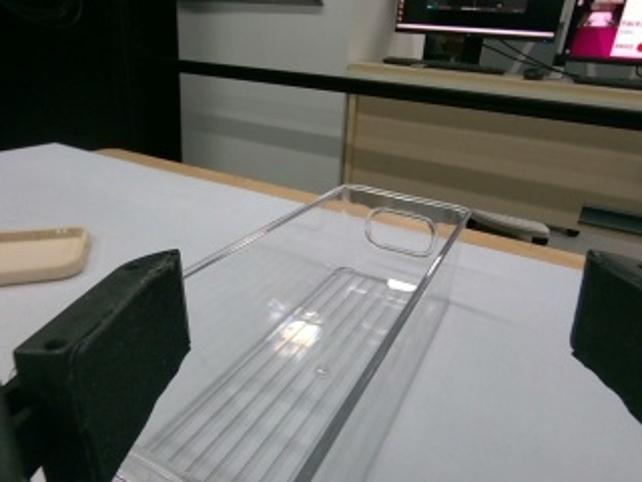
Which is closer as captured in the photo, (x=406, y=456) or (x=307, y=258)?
(x=406, y=456)

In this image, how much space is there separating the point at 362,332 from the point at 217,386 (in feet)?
0.315

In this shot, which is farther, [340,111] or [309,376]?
[340,111]

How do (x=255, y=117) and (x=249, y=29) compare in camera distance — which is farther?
(x=255, y=117)

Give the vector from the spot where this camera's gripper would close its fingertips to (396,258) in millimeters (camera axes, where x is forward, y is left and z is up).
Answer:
(211, -42, -6)

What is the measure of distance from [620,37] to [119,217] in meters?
1.626

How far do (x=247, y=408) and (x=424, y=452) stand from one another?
3.43 inches

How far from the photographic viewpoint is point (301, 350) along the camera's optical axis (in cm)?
26.1

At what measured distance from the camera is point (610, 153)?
119.0 centimetres

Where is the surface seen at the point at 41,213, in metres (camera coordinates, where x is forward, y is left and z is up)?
(0.435, 0.273, 0.026)

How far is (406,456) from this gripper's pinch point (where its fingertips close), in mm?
126

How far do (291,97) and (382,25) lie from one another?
44.4cm

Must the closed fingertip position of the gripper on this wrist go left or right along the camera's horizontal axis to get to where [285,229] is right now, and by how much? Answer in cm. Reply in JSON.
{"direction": "left", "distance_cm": 3.5}

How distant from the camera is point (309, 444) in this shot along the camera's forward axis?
19.9 centimetres

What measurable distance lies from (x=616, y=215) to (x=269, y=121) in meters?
1.215

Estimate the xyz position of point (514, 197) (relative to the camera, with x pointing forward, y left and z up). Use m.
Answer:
(1.372, -0.623, 0.139)

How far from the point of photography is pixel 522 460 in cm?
19.6

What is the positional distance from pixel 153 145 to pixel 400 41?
1.096m

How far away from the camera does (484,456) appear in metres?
0.197

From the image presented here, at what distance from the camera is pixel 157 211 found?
459 mm

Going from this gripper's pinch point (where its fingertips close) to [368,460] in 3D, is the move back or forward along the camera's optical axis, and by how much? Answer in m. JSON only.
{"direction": "forward", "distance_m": 0.074}

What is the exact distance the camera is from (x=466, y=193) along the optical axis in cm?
144.5

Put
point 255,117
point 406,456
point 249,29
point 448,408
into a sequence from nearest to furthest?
point 406,456, point 448,408, point 249,29, point 255,117

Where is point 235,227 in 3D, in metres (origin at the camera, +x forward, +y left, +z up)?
(0.430, 0.083, 0.013)

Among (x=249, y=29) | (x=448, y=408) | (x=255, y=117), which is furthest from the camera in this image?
(x=255, y=117)

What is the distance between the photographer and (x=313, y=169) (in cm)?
165.9

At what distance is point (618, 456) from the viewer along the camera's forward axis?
0.654 ft
